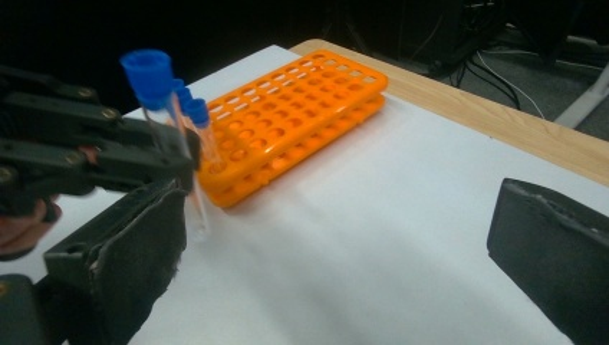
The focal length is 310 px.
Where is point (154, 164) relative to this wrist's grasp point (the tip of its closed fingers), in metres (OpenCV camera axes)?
(-0.073, -0.010, 0.021)

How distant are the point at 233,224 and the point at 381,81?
228 mm

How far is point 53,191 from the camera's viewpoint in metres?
0.13

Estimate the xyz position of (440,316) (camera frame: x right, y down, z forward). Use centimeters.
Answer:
(9.7, 10.3, 22.1)

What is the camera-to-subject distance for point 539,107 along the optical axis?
1333 mm

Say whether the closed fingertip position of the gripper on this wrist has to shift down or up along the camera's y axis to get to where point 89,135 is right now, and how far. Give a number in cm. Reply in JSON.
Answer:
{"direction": "up", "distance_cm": 2.5}

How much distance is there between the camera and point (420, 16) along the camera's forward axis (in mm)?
1339

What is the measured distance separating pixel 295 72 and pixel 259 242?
8.65 inches

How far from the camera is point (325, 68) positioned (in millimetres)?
392

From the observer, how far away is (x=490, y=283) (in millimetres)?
233

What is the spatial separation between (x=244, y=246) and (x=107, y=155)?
0.17 m

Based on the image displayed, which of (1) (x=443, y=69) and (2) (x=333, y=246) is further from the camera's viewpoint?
(1) (x=443, y=69)

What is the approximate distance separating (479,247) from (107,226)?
0.27 meters

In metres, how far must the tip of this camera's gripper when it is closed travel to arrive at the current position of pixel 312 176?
0.22

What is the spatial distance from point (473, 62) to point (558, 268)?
1.87m

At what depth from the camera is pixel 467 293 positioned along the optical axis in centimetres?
23.0

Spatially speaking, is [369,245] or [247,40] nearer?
[369,245]

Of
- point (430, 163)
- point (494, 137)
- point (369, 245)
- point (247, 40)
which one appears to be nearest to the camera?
point (369, 245)

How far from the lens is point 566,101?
1340mm

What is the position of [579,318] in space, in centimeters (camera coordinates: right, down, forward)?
(5.6, 3.0, 6.3)

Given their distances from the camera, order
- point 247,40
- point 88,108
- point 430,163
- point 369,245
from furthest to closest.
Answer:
point 247,40 → point 430,163 → point 369,245 → point 88,108

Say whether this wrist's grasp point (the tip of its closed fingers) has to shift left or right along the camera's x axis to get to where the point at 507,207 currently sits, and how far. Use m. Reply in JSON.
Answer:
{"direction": "right", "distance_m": 0.043}

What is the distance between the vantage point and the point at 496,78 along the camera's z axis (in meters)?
1.52

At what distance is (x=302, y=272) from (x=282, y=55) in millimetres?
400

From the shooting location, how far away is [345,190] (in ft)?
1.03

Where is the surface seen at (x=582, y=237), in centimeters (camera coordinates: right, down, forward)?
(5.6, 1.3, 6.2)

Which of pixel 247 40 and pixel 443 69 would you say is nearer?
pixel 247 40
